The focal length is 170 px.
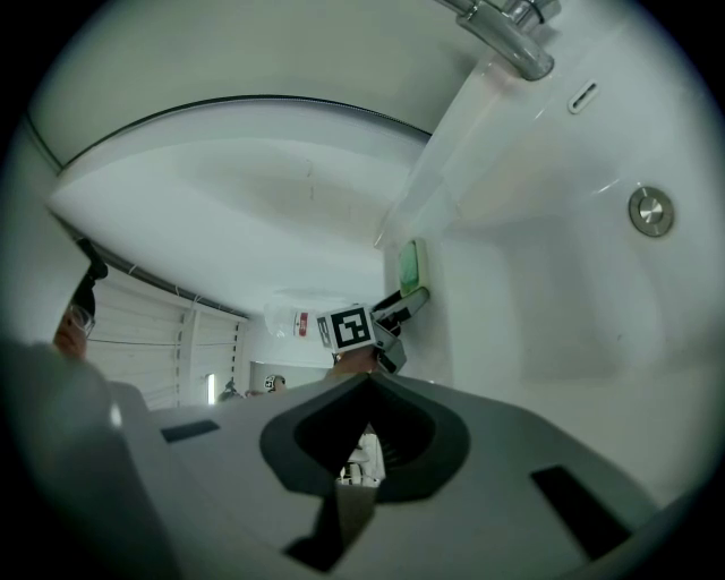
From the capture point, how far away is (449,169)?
0.790ft

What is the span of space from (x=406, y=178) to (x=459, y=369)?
358mm

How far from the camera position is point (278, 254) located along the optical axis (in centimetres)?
65.6

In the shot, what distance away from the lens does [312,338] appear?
1.362 meters

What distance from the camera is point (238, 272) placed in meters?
0.872

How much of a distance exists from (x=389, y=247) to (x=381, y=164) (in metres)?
0.233

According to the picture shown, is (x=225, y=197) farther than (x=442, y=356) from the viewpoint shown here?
Yes

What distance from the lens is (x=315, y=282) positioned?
1.008 metres

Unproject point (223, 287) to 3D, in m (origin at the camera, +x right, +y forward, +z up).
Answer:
(-1.229, 1.238, 0.016)

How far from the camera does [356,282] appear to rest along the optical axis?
0.962 meters

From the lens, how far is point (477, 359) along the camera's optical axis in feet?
0.709

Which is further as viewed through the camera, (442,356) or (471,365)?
(442,356)

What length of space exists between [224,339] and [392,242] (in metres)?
4.002

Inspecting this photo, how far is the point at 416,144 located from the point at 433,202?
15.8cm

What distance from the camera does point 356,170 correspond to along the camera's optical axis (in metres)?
0.296

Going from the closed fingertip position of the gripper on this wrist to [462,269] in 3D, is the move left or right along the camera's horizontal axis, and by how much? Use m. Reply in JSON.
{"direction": "right", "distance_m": 0.169}

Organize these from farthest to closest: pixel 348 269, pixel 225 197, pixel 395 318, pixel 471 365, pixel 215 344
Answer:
pixel 215 344
pixel 348 269
pixel 225 197
pixel 395 318
pixel 471 365

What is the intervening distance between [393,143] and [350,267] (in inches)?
20.90

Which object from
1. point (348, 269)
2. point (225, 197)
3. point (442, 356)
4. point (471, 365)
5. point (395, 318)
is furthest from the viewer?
point (348, 269)

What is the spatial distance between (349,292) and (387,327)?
2.959 feet

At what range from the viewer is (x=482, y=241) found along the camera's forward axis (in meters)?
0.257

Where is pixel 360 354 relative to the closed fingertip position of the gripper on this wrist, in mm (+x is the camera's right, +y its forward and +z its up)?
(-1, 168, -55)

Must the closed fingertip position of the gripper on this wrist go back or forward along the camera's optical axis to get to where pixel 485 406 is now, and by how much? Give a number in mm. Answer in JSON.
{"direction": "back", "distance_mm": 51}

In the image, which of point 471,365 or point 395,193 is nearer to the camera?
point 471,365

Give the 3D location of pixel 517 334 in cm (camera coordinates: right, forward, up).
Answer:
(23.7, 21.1, -7.2)

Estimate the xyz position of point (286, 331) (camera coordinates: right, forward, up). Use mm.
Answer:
(-653, 1314, -350)

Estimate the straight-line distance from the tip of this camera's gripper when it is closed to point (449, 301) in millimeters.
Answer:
205
